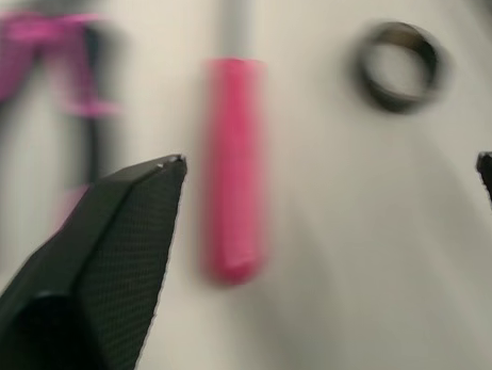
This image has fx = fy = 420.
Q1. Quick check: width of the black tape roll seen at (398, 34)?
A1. 0.039 metres

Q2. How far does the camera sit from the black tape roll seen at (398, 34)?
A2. 0.182 metres

